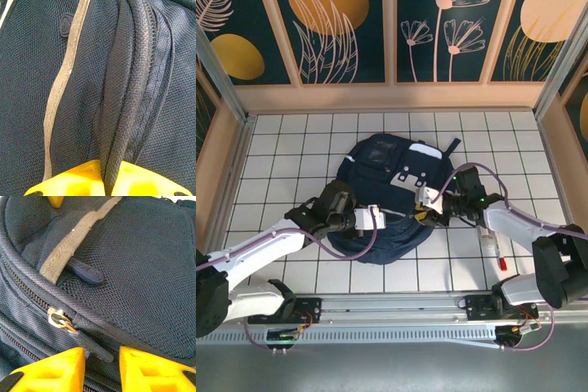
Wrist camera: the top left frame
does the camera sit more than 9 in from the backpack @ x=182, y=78 No
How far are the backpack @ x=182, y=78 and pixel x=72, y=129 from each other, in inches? 2.6 in
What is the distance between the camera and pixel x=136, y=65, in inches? 3.2 in
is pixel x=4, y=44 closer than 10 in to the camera Yes
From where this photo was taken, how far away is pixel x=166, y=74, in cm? 10.6 cm
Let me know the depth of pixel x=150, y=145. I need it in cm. 10.0 cm
